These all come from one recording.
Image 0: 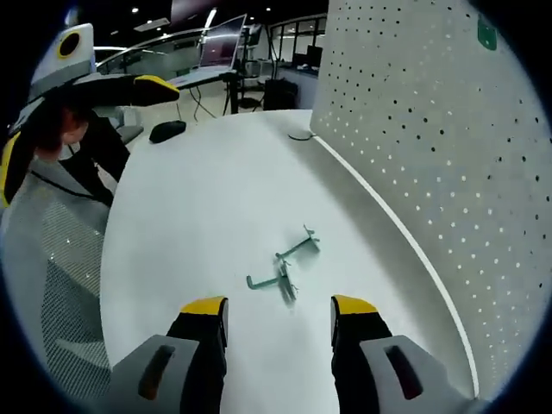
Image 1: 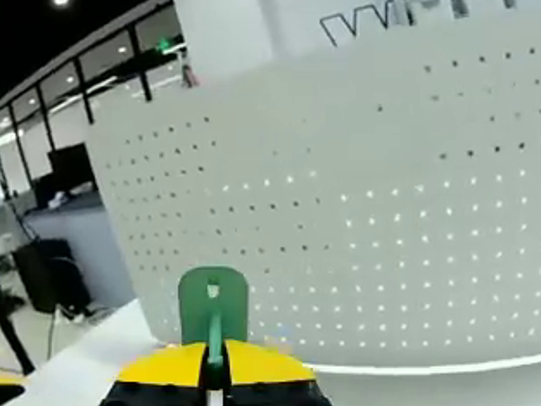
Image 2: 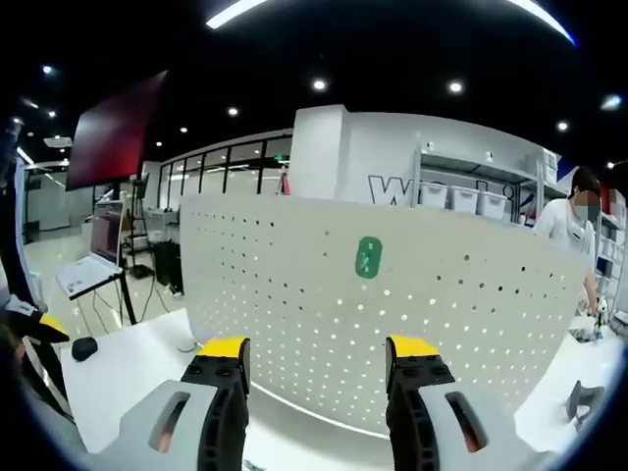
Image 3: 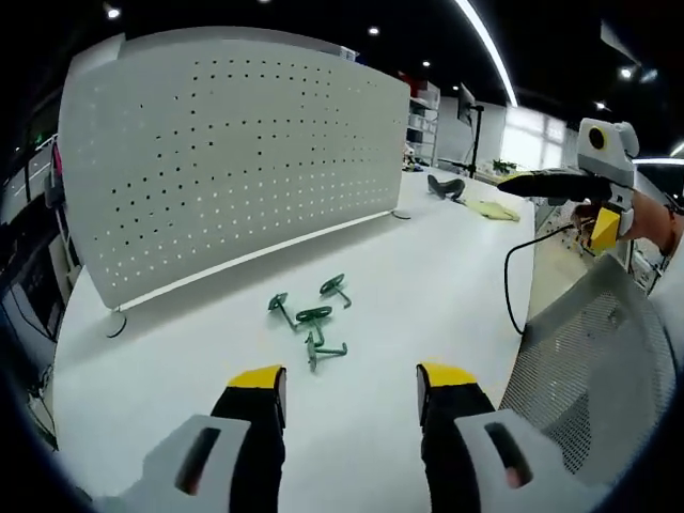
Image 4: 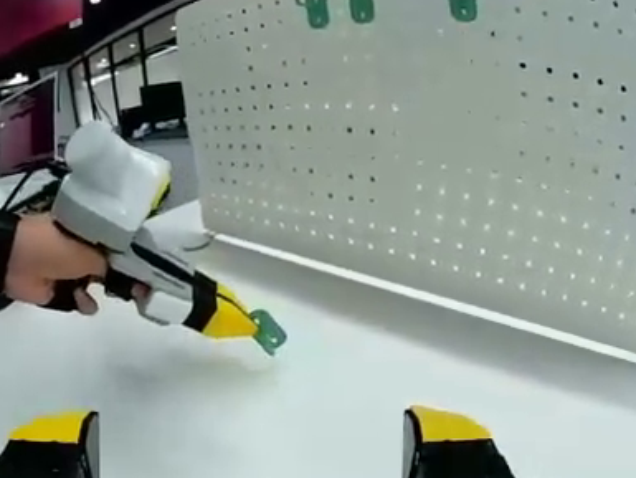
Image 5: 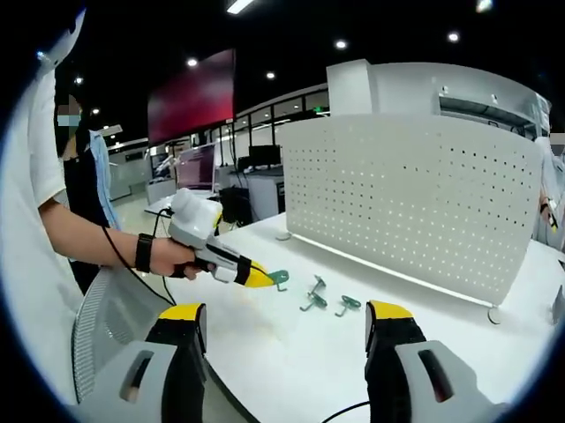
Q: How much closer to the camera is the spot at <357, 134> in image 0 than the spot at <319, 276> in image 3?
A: 86 mm.
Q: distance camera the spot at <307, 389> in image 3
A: 189 mm.
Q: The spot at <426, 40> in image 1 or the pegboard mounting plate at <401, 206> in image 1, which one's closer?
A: The spot at <426, 40> in image 1.
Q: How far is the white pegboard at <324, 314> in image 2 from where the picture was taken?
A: 247 mm.
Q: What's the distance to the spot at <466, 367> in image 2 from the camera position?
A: 170 mm.
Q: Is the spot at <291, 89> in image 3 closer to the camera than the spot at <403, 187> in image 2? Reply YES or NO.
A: YES.
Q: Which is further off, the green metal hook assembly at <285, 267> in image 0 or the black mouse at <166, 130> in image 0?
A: The black mouse.
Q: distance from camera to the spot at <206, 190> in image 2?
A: 4486 mm.
